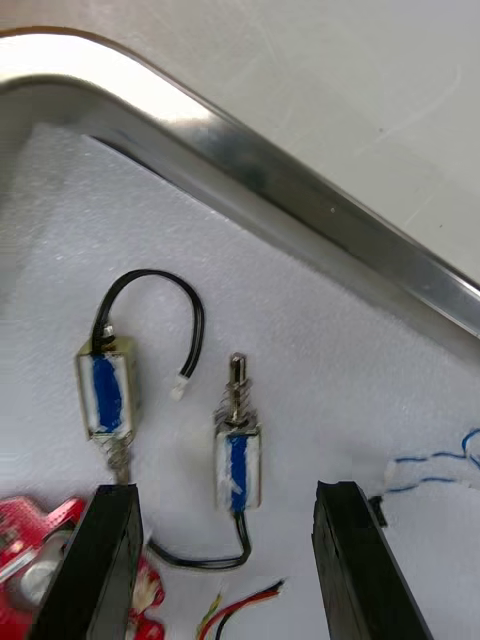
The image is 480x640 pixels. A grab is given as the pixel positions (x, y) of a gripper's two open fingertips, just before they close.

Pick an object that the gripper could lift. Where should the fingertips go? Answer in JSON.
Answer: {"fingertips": [[54, 400], [173, 396]]}

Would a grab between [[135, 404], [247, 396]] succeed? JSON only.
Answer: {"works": false, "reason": "misses"}

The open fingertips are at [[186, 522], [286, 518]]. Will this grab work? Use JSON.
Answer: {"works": false, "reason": "misses"}

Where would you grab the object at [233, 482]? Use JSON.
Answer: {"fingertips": [[182, 457], [288, 452]]}

